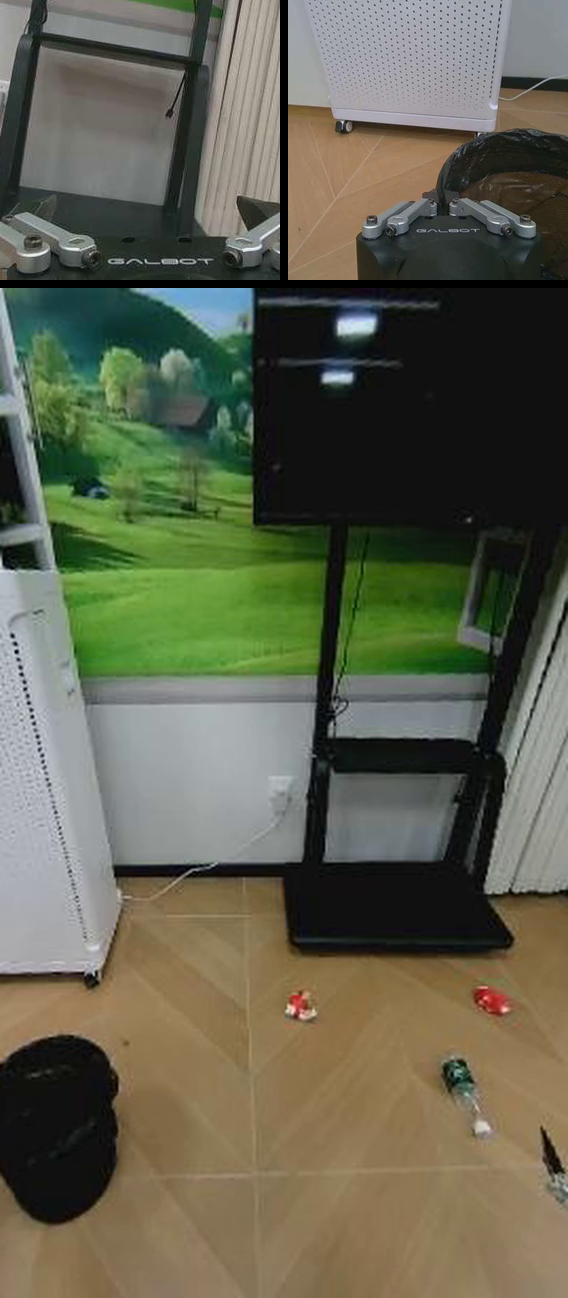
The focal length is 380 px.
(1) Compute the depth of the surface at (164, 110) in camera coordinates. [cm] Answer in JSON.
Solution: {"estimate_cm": 138}
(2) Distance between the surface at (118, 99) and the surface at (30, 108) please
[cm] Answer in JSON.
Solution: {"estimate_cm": 30}
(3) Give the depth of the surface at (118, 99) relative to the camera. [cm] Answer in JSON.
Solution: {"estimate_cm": 135}
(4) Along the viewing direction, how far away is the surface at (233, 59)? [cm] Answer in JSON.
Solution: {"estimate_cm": 125}
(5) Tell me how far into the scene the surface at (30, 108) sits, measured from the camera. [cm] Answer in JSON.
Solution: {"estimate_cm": 124}
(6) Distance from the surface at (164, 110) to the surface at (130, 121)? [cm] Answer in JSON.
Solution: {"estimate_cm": 13}
